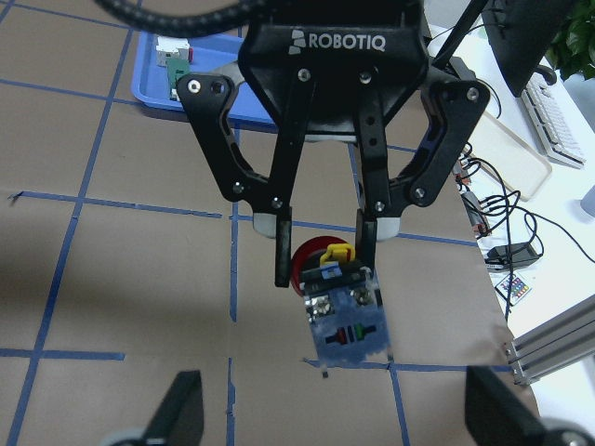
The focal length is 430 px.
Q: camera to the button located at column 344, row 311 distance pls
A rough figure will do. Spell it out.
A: eighteen centimetres
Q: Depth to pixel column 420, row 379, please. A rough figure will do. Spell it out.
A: sixty-four centimetres
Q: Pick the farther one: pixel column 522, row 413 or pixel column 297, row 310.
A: pixel column 297, row 310
